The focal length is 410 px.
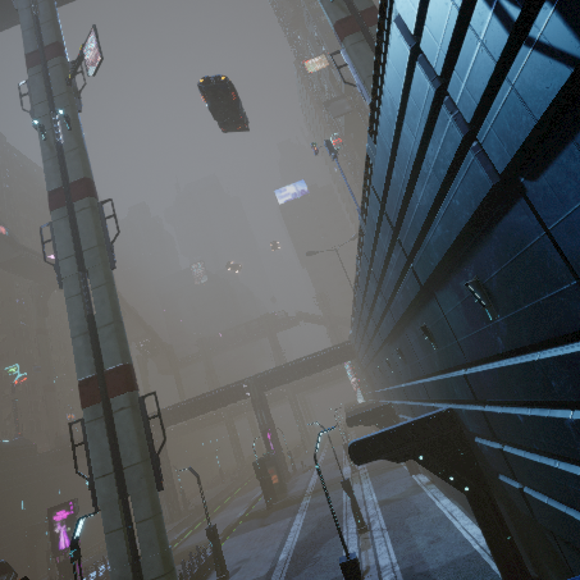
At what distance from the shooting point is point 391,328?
1902 cm

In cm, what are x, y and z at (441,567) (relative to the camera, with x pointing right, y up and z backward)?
(520, -960, -1502)

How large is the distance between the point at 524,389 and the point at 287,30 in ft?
276

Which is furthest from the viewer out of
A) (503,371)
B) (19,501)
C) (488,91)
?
(19,501)

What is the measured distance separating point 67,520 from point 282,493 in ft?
61.7

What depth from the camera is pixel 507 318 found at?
7.81 meters

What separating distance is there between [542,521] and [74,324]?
54.1 ft

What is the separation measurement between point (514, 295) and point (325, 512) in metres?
25.4

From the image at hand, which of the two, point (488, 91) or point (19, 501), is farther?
point (19, 501)

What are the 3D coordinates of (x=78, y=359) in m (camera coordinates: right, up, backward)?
(-8.47, -2.73, -16.21)

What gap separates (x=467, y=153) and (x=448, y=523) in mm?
17857

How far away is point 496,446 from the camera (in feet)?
35.6

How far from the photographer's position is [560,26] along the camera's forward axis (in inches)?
151

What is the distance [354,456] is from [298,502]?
23.8 metres

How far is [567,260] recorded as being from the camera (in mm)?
5571

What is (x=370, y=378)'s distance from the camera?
139ft

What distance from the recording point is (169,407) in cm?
5070

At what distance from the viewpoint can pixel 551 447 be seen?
7696 millimetres

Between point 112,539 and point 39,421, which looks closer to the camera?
point 112,539

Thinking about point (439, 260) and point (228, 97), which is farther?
point (228, 97)

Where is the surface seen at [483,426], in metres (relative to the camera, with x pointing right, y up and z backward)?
(5.04, -3.56, -11.18)

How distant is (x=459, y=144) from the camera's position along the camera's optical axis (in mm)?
6525

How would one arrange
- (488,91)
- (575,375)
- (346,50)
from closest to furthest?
(488,91), (575,375), (346,50)
